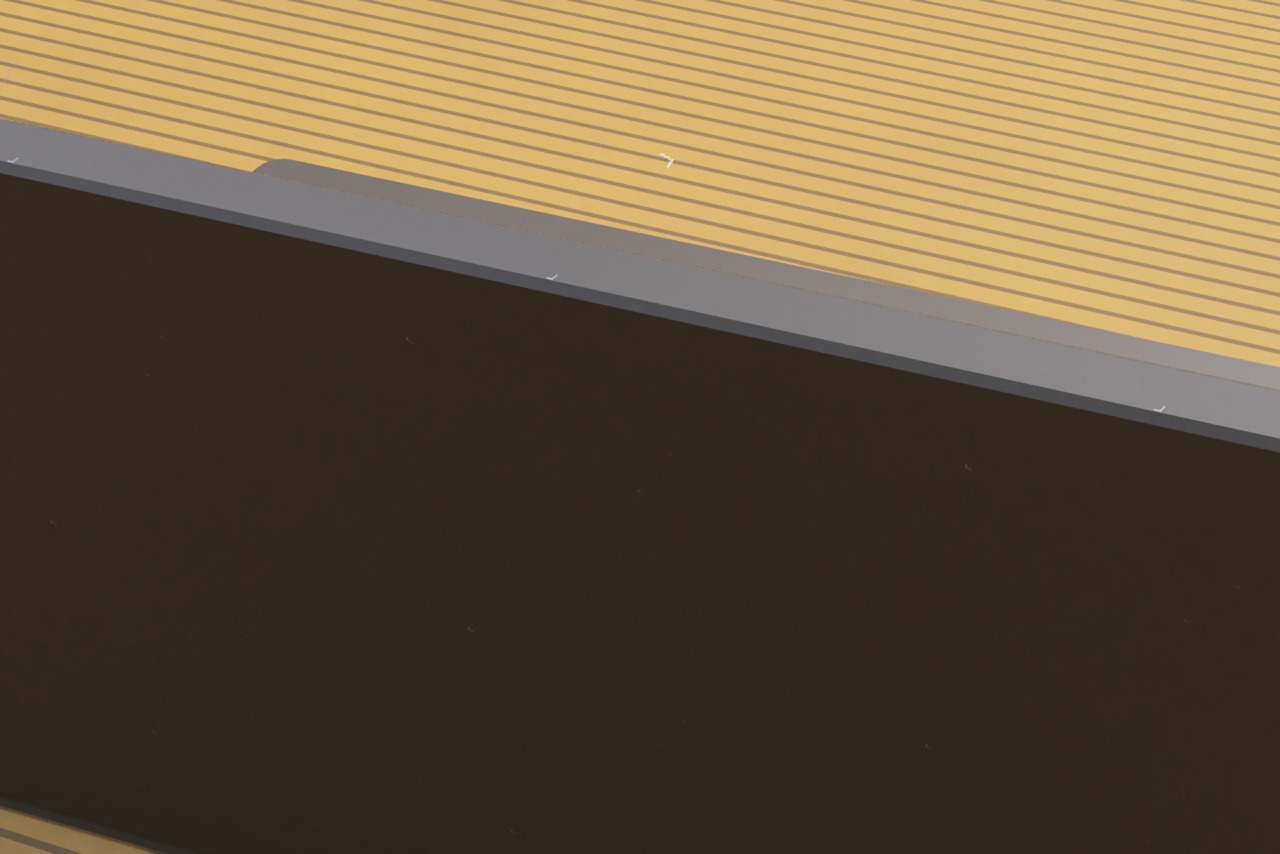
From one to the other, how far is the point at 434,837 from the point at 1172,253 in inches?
12.01

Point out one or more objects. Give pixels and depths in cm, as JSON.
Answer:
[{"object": "laptop", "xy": [599, 539], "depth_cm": 27.3}]

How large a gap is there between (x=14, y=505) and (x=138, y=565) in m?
0.020

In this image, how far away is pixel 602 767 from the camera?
0.327 m

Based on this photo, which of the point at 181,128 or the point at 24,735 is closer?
the point at 24,735

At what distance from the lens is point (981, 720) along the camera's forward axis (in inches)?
11.00

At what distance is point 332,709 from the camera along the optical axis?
0.340 meters

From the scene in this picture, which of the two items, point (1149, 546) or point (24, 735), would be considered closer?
point (1149, 546)

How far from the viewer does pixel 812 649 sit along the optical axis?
278 mm

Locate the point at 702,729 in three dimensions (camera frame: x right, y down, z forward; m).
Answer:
(0.009, 0.044, 0.306)

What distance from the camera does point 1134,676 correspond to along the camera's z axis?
259 mm

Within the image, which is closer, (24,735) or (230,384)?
(230,384)

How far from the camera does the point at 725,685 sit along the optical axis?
29.3 centimetres

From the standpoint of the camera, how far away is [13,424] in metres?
0.297

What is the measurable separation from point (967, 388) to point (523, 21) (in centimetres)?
46.5

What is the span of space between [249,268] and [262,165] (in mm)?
343

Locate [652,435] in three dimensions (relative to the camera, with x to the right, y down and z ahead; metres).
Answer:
(0.001, 0.001, 0.250)

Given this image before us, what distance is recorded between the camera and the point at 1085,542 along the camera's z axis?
240 millimetres
